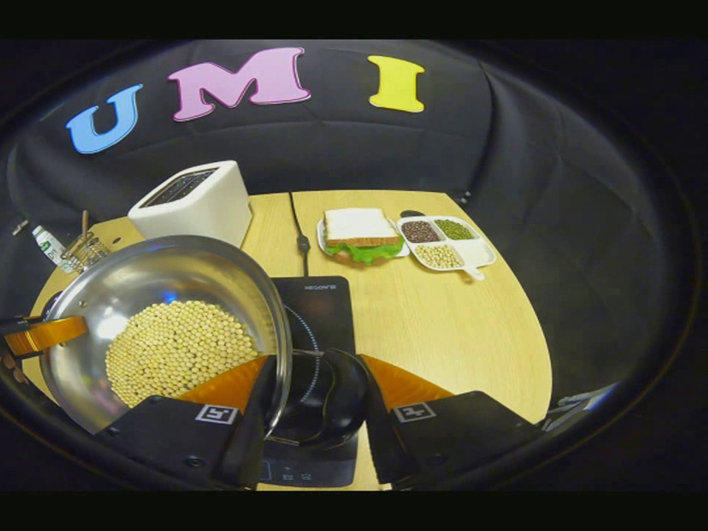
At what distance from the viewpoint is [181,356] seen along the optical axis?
13.4 centimetres

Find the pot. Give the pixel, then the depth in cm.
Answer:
(163, 324), 15.1 cm

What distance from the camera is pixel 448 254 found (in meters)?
0.337

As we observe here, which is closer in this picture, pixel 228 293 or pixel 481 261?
pixel 228 293

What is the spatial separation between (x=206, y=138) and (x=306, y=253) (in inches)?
19.82

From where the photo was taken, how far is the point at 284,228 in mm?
358

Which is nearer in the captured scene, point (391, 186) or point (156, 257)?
point (156, 257)

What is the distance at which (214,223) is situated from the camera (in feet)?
0.775

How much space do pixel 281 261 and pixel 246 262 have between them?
0.505 ft

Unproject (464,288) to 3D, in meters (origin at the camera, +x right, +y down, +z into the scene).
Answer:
(0.170, 0.035, 0.303)

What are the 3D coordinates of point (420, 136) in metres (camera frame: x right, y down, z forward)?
(0.213, -0.419, 0.502)

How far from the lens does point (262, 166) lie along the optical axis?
0.521 metres

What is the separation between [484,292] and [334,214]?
0.276 meters

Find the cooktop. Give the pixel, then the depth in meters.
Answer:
[322,302], 0.222 meters

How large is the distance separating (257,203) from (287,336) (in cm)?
39.8

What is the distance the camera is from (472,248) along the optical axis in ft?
1.193

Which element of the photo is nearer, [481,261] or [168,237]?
[168,237]

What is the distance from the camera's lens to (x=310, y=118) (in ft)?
1.403

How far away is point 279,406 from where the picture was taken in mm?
90
